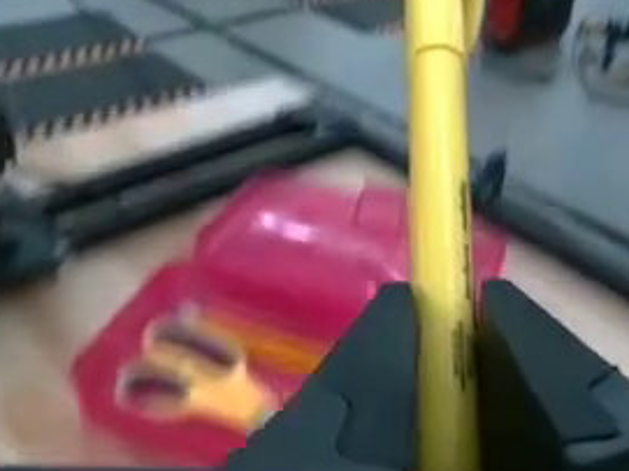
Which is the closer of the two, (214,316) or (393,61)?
(214,316)

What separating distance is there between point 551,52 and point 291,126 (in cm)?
327.7

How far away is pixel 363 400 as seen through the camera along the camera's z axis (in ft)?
0.229

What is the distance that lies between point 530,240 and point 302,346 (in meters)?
0.241

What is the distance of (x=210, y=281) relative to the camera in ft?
1.765

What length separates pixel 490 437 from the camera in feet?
0.232

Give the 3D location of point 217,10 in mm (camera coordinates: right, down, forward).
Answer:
(-513, -1194, 3905)

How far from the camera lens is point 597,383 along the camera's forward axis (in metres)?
0.072

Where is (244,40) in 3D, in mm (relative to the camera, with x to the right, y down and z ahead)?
(-335, -948, 3586)

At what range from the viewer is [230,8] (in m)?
3.956

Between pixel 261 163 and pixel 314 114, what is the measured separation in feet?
0.357

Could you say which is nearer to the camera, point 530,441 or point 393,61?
point 530,441

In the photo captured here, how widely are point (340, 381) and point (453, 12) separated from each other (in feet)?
0.254

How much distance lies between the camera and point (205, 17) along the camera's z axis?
3791 millimetres

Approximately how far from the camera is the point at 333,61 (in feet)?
11.314

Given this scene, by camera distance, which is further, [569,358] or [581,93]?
[581,93]

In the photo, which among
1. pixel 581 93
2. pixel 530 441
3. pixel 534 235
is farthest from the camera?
pixel 581 93

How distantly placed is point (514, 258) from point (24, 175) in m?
0.427

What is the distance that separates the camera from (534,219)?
2.103ft

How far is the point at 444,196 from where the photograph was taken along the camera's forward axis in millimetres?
106

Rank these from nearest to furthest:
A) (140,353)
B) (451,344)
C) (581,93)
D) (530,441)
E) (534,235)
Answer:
(530,441) → (451,344) → (140,353) → (534,235) → (581,93)

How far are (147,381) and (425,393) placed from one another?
1.307 ft

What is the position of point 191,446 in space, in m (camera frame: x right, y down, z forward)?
(-0.069, 0.119, 0.441)
